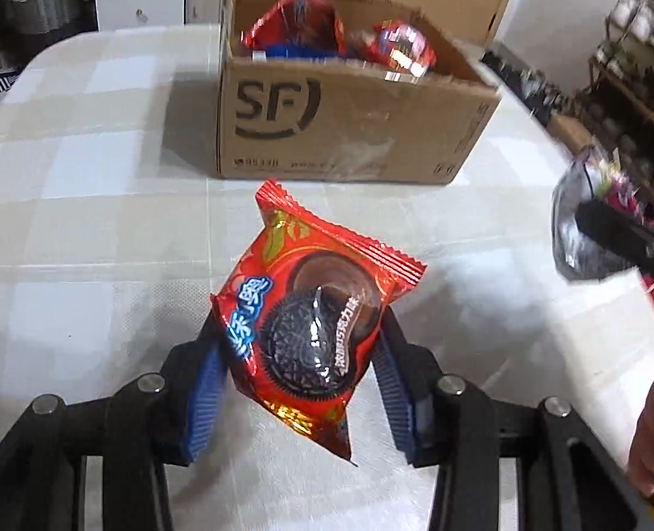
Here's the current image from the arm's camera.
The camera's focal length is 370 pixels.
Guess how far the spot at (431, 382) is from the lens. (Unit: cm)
8.6 centimetres

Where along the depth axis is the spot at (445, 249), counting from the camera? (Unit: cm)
29.1 centimetres

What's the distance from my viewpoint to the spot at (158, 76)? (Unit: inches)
13.3 inches

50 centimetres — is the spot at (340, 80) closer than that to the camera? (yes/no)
yes

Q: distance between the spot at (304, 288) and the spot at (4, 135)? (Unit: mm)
360 millimetres

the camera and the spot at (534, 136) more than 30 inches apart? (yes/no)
no

